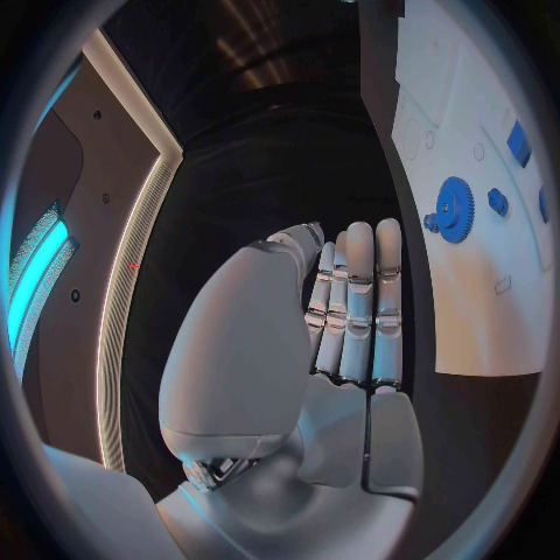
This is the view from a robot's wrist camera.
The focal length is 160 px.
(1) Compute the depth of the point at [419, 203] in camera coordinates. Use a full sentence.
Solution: In this image, the depth of the point at [419, 203] is roughly 20 cm.
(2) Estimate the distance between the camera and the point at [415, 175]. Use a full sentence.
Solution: Relative to the camera, the point at [415, 175] sits at a depth of 20 cm.
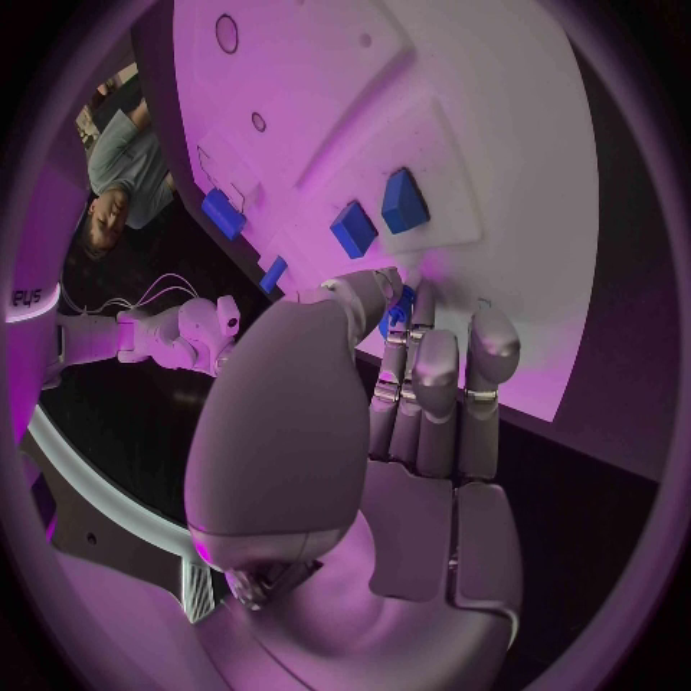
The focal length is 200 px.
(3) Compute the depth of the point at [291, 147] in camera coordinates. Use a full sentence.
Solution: In this image, the depth of the point at [291, 147] is roughly 9 cm.
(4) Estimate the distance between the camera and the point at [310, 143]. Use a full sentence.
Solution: Relative to the camera, the point at [310, 143] sits at a depth of 8 cm.
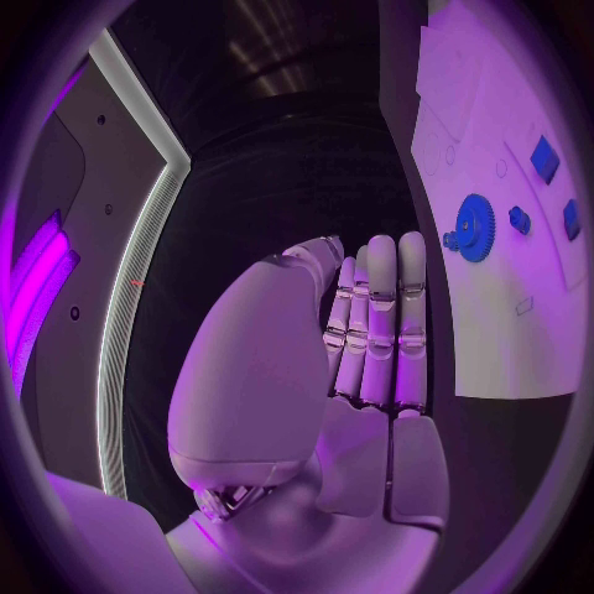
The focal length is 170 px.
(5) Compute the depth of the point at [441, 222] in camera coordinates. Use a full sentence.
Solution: In this image, the depth of the point at [441, 222] is roughly 20 cm.
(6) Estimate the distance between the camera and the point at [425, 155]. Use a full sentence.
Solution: Relative to the camera, the point at [425, 155] sits at a depth of 22 cm.
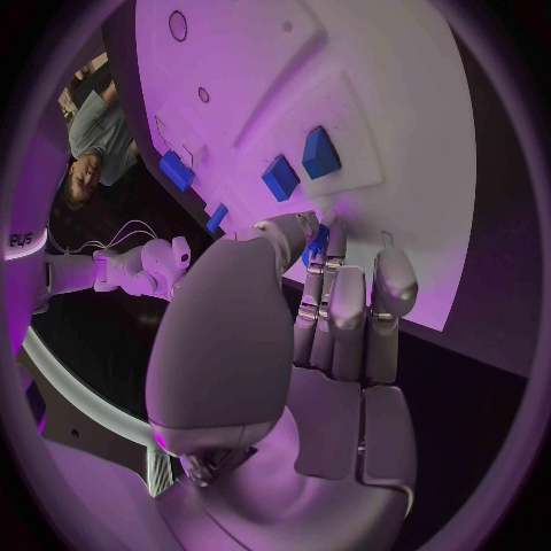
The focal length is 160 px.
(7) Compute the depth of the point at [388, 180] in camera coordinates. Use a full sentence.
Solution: In this image, the depth of the point at [388, 180] is roughly 7 cm.
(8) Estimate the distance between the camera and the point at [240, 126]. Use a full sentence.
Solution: Relative to the camera, the point at [240, 126] sits at a depth of 10 cm.
